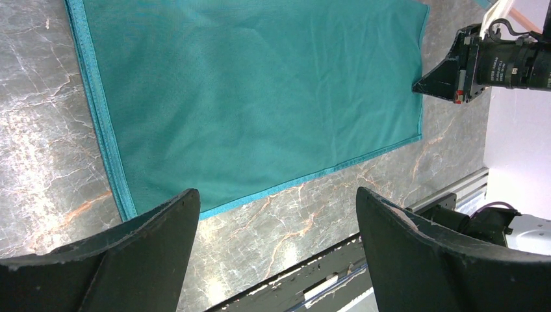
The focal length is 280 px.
is the surface at <149, 257> more distant from the lens than the surface at <67, 145> No
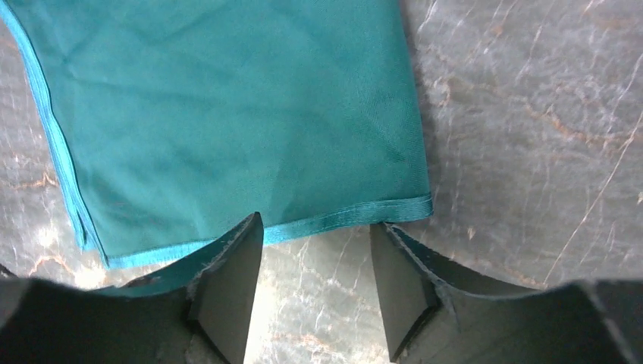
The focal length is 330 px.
is the surface at <238, 95> more distant from the lens than the surface at <394, 57> Yes
